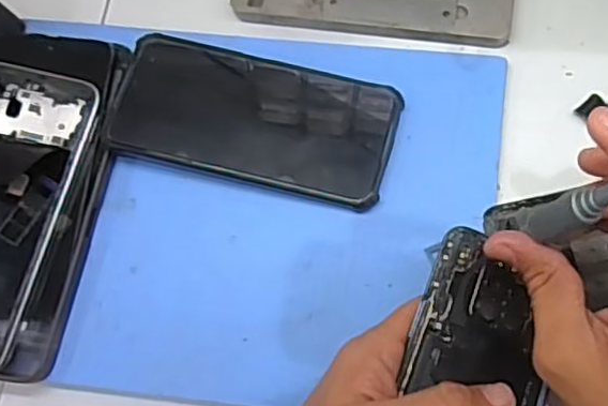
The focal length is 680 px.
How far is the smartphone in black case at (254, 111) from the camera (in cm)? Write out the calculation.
Edges: (118, 88), (390, 152)
Actual span ≈ 16.6 cm
Apparent span = √((390 - 118)² + (152 - 88)²) = 279 px
Depth = focal length × actual span / apparent span = 680 × 16.6 / 279 = 40.5 cm
